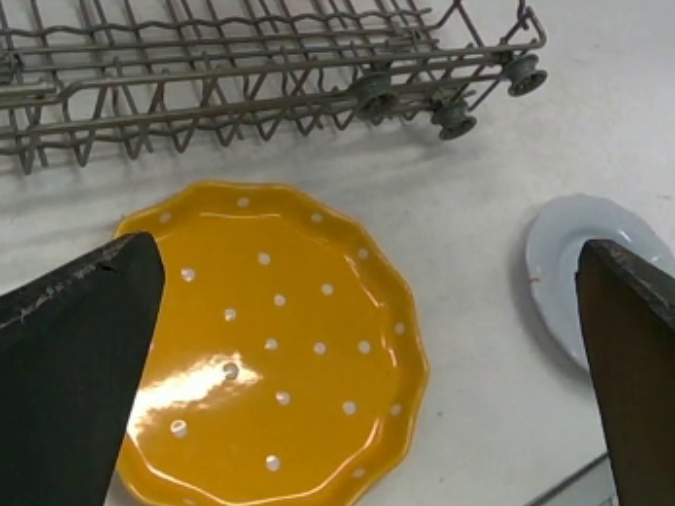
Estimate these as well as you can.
Suppose a fan blew on the white plate at 568,220 from the side that faces the centre of the picture. Which way would it get pushed, left or right?
(A) right
(B) left
(A) right
Sliding the white plate at 568,220 straight sideways out of the frame, which way is the shorter trip, left or right?
(A) right
(B) left
(A) right
